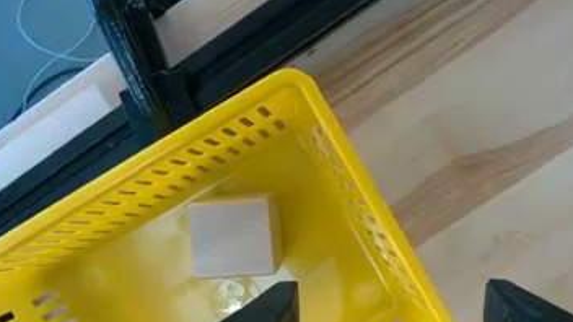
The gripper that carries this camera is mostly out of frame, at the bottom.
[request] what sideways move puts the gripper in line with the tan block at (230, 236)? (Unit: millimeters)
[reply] 55 millimeters left or so.
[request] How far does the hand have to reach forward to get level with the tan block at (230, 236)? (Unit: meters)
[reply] 0.083 meters in the pointing direction.
